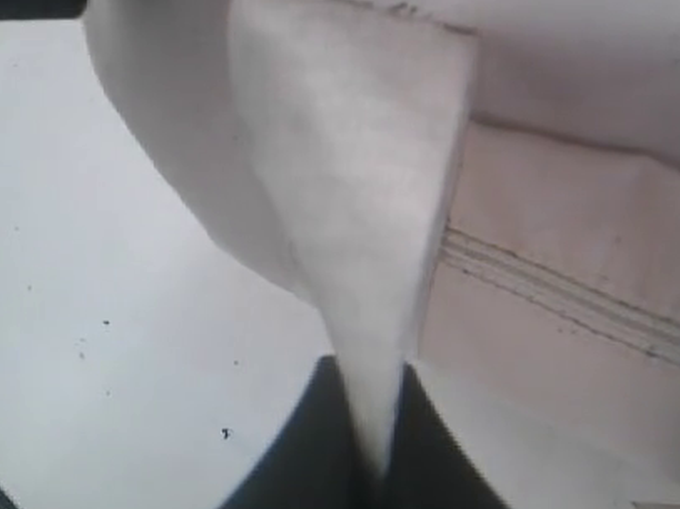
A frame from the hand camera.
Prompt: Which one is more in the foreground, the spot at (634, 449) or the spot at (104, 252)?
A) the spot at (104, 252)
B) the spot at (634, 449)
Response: B)

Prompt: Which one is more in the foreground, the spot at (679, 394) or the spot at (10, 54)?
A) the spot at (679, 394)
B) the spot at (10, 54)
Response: A)

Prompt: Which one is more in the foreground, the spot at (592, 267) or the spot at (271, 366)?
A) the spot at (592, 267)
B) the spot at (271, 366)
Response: A)

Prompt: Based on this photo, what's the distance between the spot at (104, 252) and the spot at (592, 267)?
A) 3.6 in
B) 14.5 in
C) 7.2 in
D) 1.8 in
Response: C)

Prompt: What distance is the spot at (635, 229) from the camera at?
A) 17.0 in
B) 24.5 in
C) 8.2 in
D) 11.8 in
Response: C)

